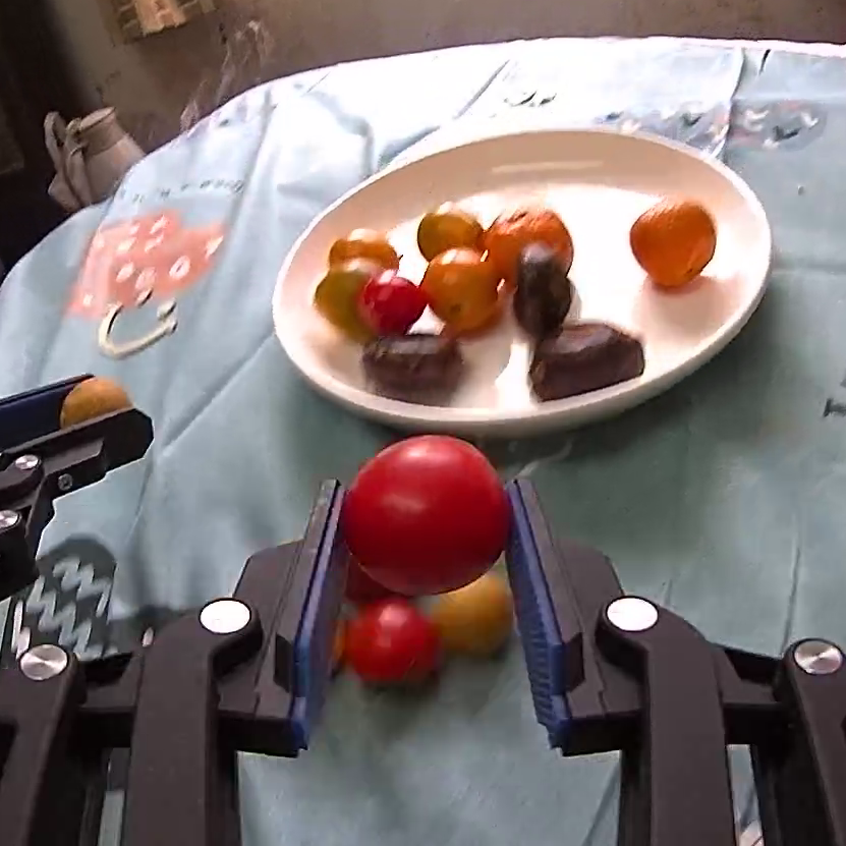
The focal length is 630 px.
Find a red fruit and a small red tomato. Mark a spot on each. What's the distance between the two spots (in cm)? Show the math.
Red fruit: at (426, 509), depth ≈ 10.3 cm
Small red tomato: at (391, 302), depth ≈ 27.9 cm
Offset across the image ≈ 4.9 cm
Depth offset = 27.9 − 10.3 = 17.6 cm
Straight-line distance = √(offset across the image² + depth offset²) = √(4.9² + 17.6²) = 18.3 cm
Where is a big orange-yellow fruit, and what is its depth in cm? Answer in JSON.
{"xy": [674, 233], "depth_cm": 27.1}
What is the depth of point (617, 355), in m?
0.23
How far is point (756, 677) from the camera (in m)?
0.06
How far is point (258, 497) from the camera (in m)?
0.26
